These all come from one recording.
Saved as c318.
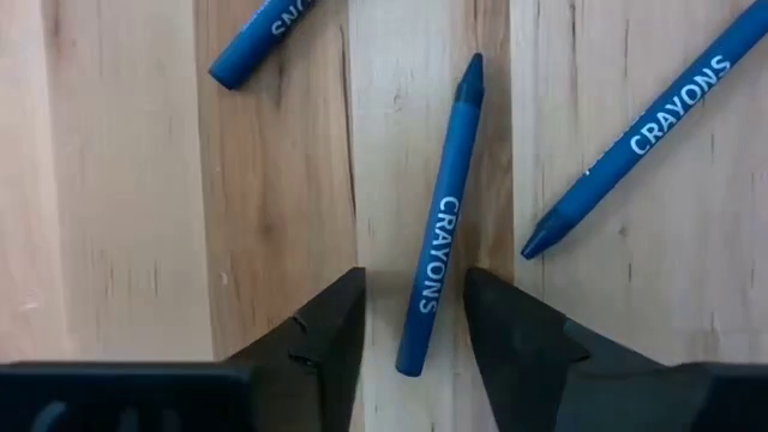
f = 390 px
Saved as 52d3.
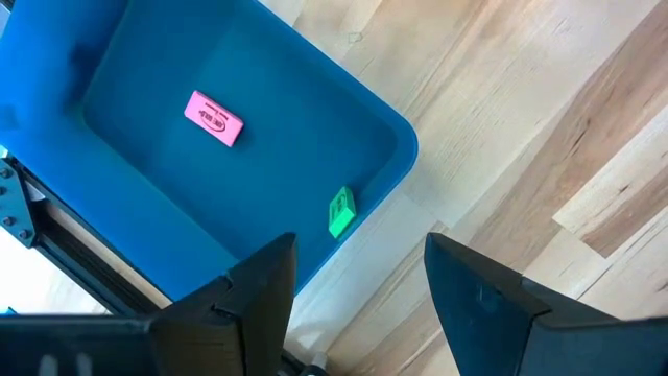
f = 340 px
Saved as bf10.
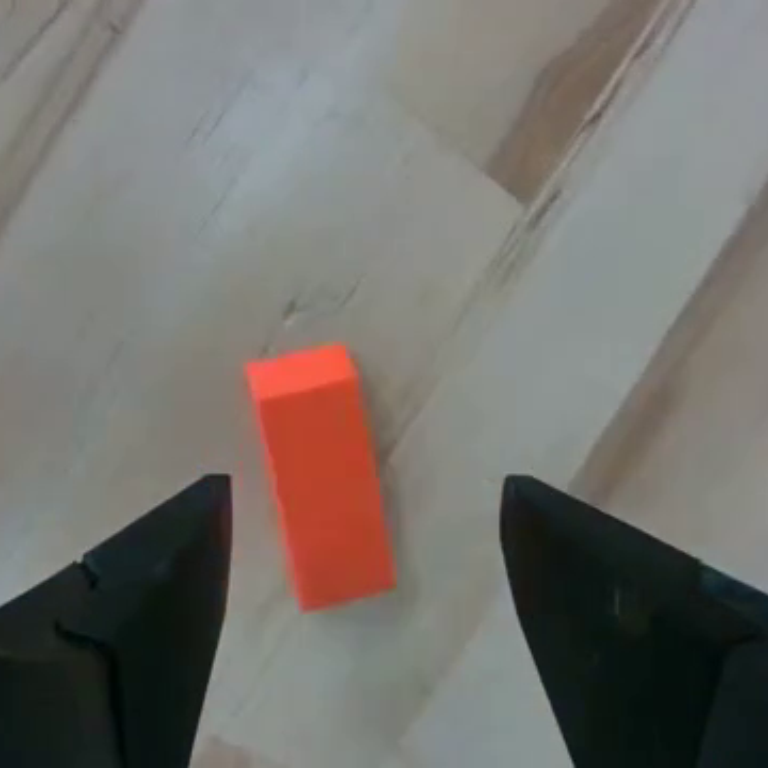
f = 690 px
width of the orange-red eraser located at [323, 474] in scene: 2.1 cm
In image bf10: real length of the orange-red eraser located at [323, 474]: 5.2 cm
